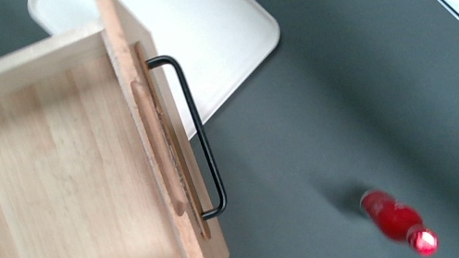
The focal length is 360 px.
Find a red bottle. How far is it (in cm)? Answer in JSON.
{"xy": [399, 222], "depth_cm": 45.1}
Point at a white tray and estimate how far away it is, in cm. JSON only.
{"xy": [205, 23], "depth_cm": 59.2}
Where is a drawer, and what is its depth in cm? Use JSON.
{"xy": [54, 174], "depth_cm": 43.7}
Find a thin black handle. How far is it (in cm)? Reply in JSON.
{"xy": [162, 60], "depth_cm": 34.2}
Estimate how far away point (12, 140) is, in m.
0.436
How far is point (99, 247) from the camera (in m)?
0.439
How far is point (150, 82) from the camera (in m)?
0.340
